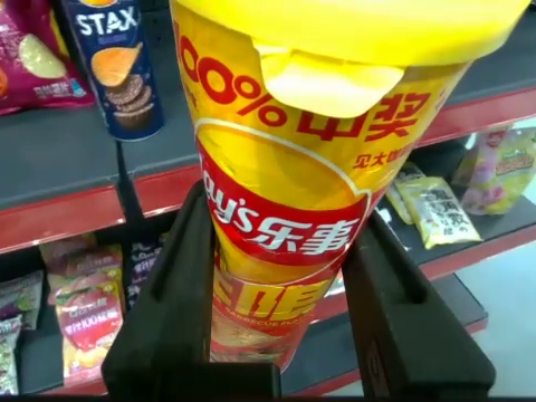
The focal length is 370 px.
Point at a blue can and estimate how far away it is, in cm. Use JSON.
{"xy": [105, 20], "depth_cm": 30.7}
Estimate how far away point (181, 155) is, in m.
0.368
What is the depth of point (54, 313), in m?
0.709
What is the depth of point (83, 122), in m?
0.428
